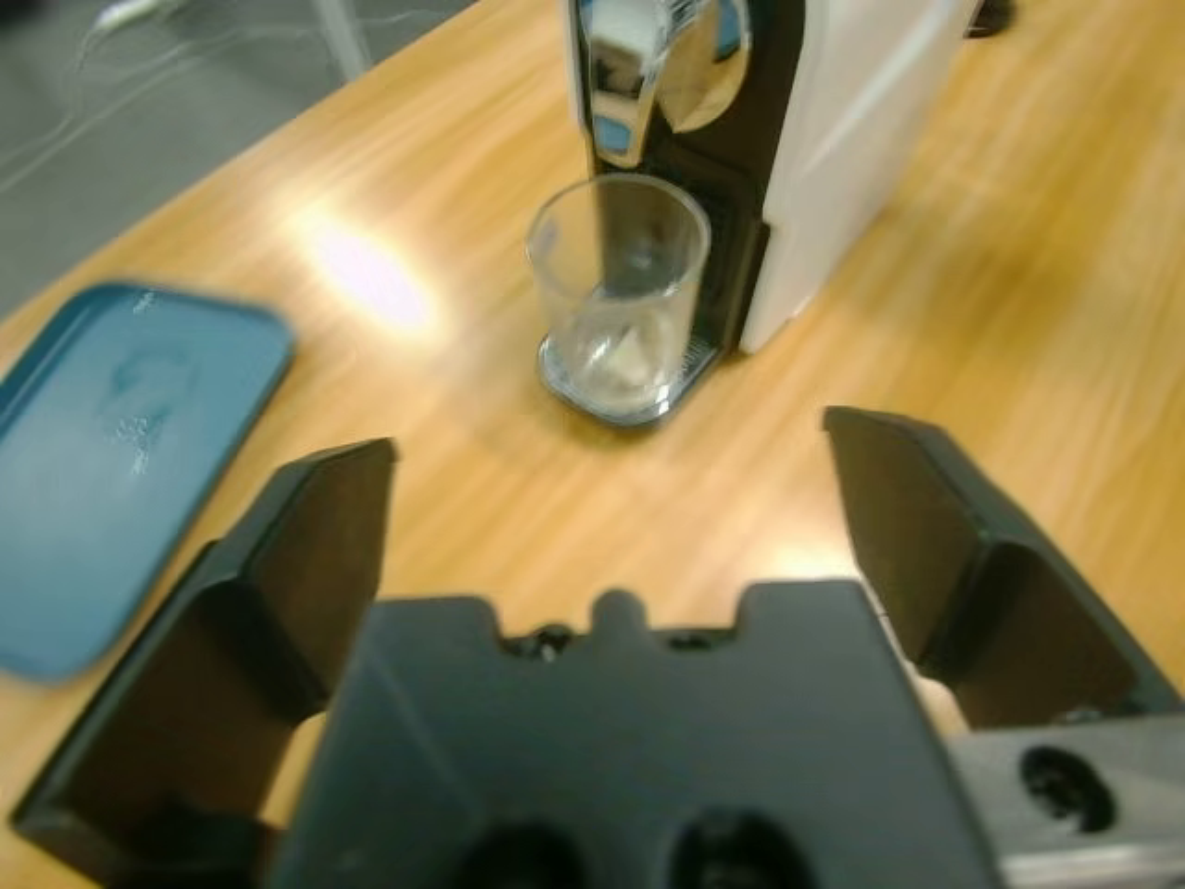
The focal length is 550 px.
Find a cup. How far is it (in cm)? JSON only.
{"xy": [619, 241], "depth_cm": 26.2}
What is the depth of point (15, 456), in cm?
31.1
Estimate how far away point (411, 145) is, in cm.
42.0
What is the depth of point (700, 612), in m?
0.27
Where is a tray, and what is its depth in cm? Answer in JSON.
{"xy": [141, 388], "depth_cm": 32.9}
